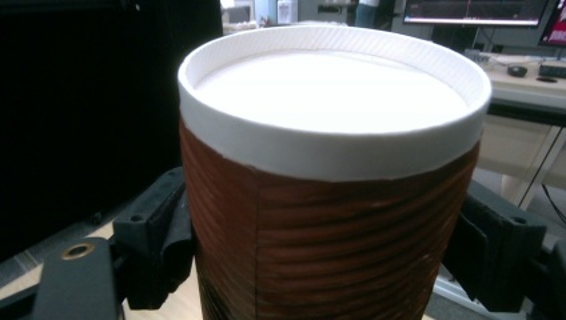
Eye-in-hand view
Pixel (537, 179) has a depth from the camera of 1283 millimetres.
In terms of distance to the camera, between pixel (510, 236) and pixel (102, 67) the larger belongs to pixel (102, 67).
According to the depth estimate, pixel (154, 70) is 999 millimetres from the camera.
